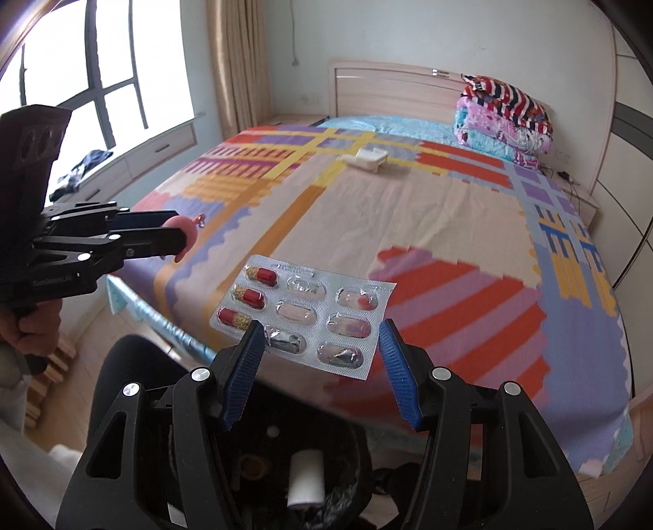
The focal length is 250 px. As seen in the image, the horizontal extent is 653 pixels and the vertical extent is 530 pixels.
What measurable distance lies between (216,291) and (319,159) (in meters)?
0.286

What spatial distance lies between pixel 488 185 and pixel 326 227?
28.2cm

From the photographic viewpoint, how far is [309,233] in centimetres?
26.4

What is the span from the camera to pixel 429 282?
8.23 inches

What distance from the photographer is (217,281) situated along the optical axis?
225 millimetres

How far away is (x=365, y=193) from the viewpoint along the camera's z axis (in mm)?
313

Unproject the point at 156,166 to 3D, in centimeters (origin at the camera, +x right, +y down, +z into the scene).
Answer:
(-107.3, -62.7, 123.0)

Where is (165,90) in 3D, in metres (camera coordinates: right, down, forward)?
(-1.254, -1.372, 1.292)

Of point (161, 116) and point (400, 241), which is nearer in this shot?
point (400, 241)

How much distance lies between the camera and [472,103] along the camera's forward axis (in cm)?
106.5

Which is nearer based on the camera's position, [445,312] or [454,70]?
[445,312]

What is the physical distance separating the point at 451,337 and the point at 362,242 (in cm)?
12.6

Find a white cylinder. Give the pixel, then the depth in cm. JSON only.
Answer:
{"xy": [304, 479], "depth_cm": 25.7}

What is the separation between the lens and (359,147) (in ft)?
1.412

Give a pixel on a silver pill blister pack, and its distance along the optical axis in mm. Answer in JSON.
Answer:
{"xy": [304, 312], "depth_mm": 130}

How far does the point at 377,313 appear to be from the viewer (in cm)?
12.8

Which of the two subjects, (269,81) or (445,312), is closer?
(445,312)

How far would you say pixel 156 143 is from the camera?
117.0 cm

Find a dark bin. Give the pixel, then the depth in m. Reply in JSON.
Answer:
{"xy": [286, 469], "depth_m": 0.300}

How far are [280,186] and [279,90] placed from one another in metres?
2.202
